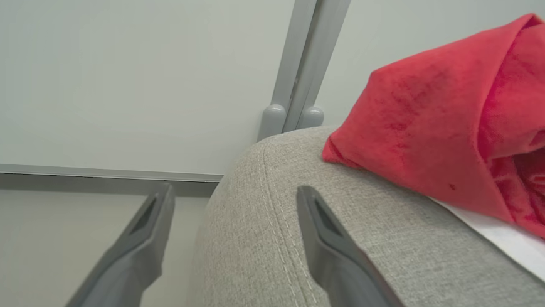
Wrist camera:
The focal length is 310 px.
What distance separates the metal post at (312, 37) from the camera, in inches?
Roughly 17.1 inches.
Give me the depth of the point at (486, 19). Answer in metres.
Roughly 0.464 metres.
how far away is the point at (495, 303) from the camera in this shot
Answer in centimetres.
I'd say 12.5 centimetres.
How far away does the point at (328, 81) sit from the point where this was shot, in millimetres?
The point at (328, 81) sits about 462 millimetres away.
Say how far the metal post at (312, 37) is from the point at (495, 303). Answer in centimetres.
I'd say 37.3 centimetres.
